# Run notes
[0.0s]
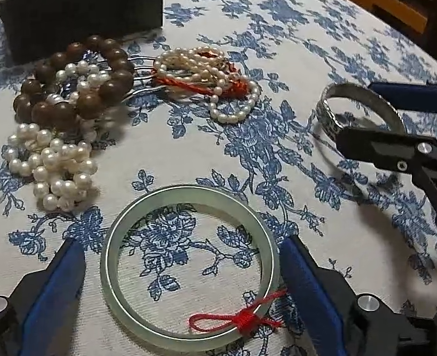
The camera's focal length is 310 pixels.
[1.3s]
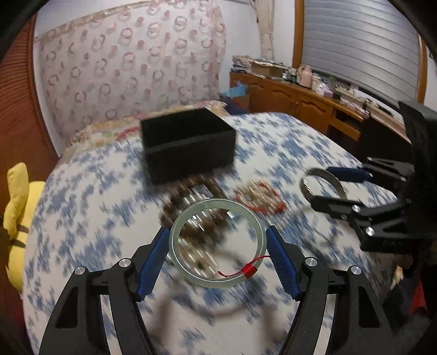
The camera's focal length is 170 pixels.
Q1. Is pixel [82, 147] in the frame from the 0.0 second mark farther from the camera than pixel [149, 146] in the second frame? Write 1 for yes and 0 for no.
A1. 0

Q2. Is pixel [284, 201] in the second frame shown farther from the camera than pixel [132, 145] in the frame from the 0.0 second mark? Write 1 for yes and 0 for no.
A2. 1

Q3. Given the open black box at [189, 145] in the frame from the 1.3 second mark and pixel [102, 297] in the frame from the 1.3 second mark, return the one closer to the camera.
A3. pixel [102, 297] in the frame from the 1.3 second mark

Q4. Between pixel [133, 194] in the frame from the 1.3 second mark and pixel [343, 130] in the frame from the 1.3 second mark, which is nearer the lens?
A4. pixel [133, 194] in the frame from the 1.3 second mark

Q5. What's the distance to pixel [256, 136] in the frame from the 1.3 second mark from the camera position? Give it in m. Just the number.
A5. 0.34

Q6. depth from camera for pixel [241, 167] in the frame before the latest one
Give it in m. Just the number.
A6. 0.16

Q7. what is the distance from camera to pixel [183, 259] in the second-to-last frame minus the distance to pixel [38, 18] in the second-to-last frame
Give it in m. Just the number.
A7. -0.05

